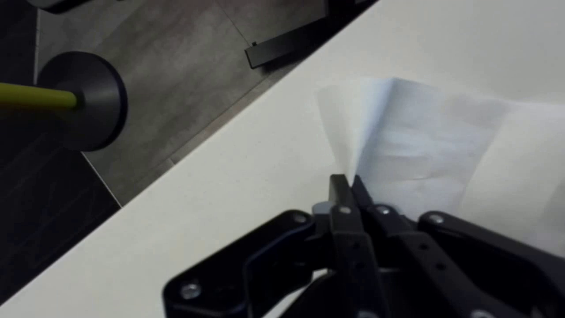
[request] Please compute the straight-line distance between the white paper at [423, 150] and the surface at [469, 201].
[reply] 1.6 in
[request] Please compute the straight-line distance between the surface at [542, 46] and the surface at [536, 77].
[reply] 0.6 in
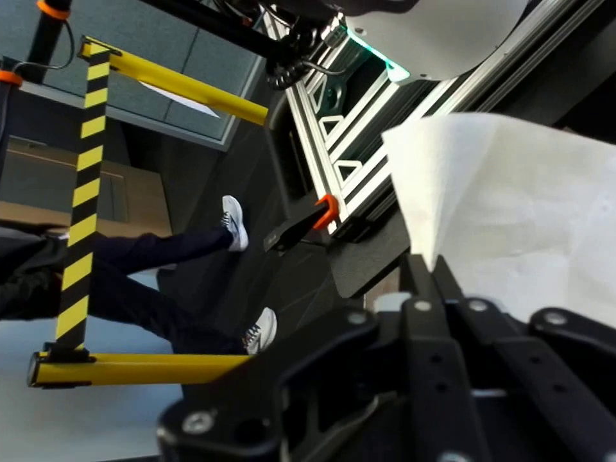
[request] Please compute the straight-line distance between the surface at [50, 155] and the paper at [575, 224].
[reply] 161.2 in
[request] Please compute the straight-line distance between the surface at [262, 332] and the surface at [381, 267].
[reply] 73.0 in
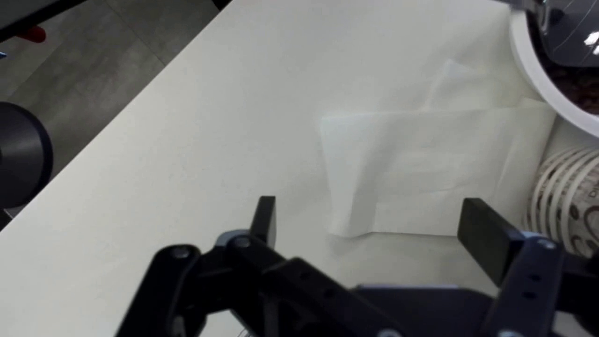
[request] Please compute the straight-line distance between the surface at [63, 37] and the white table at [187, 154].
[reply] 45.4 in
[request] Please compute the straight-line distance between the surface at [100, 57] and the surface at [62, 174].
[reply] 40.0 in
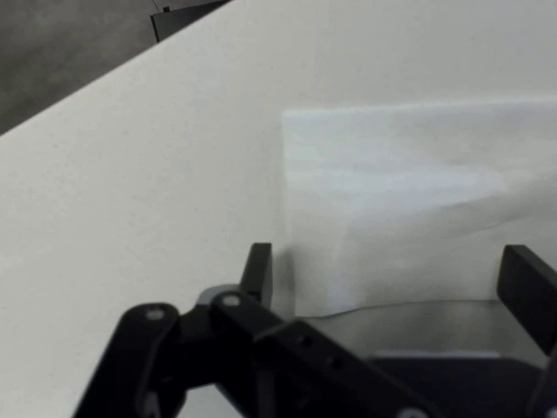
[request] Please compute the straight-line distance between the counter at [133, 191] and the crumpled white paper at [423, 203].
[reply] 4.5 in
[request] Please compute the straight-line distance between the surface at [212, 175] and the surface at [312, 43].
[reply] 2.5 in
